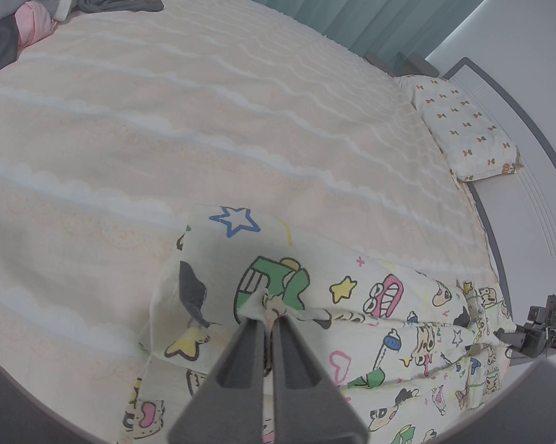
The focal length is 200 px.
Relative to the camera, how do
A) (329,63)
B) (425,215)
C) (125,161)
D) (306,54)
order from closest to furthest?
1. (125,161)
2. (425,215)
3. (306,54)
4. (329,63)

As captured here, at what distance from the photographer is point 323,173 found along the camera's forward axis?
0.20m

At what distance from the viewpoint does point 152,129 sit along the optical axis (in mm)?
131

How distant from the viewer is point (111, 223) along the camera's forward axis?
0.10 meters

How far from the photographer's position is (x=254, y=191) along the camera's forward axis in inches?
5.93

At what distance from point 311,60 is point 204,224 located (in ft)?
1.56

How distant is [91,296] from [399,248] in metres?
0.27

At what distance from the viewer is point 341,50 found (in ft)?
2.07

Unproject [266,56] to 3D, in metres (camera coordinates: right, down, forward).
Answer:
(-0.016, -0.285, 0.275)

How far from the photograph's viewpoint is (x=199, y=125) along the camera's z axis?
0.501 feet

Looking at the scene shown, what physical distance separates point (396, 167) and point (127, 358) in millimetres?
397

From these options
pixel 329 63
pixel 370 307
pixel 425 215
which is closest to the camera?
pixel 370 307

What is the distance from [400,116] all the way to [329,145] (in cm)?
47.8

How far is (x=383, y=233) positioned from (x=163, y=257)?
21.1cm

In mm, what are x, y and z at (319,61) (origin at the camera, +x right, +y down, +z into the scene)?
(108, -390, 392)

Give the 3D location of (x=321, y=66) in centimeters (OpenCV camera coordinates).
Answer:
(10.5, -35.7, 37.4)

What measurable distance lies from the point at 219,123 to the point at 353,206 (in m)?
0.15

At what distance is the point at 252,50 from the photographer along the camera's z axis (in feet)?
0.87

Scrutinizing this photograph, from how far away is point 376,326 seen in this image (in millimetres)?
134

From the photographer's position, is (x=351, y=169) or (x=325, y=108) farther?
(x=325, y=108)

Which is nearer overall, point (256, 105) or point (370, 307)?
point (370, 307)

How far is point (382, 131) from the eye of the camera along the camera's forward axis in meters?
0.35

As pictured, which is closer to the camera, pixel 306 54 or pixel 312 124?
pixel 312 124
